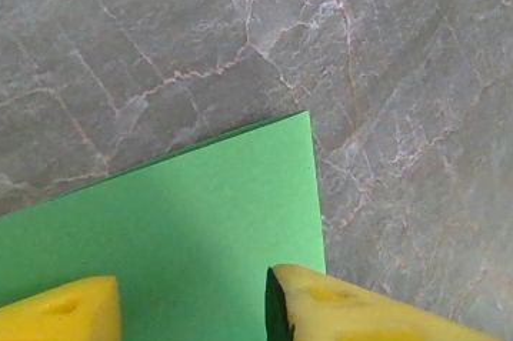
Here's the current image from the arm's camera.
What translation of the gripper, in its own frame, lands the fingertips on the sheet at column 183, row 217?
Left: 0.2 centimetres, then up: 0.6 centimetres, then forward: 1.3 centimetres.
